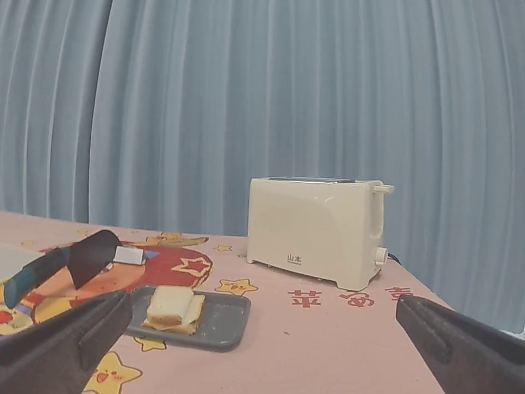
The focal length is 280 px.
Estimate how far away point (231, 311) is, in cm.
32.7
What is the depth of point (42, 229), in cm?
61.2
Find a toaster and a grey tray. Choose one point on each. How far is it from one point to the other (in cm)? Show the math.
Toaster: at (308, 226), depth ≈ 43.3 cm
Grey tray: at (224, 317), depth ≈ 31.0 cm
Difference in the image plane ≈ 14.2 cm
Depth difference = 43.3 − 31.0 = 12.3 cm
Distance = √(difference in the image plane² + depth difference²) = √(14.2² + 12.3²) = 18.8 cm
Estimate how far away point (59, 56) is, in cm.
123.3
